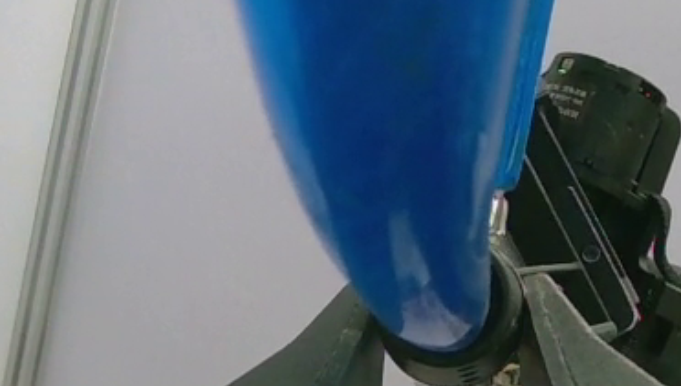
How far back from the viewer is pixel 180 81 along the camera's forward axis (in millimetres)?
974

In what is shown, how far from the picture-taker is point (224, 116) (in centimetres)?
95.7

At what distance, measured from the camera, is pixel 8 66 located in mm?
917

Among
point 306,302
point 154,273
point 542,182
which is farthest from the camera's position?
point 154,273

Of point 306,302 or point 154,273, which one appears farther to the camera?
point 154,273

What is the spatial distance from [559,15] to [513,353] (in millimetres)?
762

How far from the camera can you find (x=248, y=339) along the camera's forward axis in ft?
3.12

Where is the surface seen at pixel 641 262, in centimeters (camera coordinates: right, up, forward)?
(13.9, -3.2, 34.7)

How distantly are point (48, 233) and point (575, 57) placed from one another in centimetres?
81.2

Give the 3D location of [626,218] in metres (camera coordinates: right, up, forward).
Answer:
(0.133, -0.012, 0.352)

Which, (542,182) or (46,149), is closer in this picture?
(542,182)

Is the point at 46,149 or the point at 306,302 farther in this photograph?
the point at 46,149

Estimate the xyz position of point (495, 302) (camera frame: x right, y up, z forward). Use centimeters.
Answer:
(2.4, -1.7, 12.1)

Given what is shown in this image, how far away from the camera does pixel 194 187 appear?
3.181 feet

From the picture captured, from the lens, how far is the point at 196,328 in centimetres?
96.9

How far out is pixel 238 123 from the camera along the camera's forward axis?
95.2cm

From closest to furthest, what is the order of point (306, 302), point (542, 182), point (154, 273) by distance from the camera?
point (542, 182)
point (306, 302)
point (154, 273)

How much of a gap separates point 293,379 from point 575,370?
1.32 inches

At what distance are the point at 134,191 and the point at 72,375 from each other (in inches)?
9.48

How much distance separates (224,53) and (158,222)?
216 mm

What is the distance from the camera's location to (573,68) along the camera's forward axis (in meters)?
0.34

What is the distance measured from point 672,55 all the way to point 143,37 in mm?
616

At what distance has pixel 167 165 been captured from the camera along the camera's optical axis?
98.0 cm
